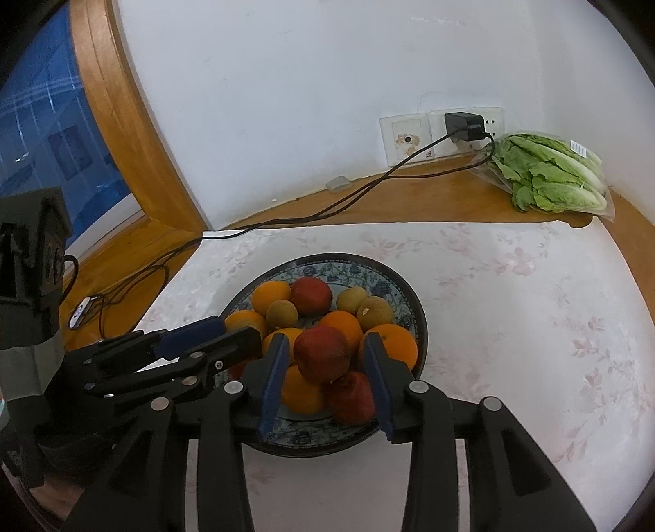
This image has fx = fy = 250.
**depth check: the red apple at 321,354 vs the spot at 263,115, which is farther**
the spot at 263,115

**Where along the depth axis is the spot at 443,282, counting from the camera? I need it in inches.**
7.9 in

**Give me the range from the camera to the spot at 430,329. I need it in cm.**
17.4 cm

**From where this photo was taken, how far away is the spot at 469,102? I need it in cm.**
31.7 cm

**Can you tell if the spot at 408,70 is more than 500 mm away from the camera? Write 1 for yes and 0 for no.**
0

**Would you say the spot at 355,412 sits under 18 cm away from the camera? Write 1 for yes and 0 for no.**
1

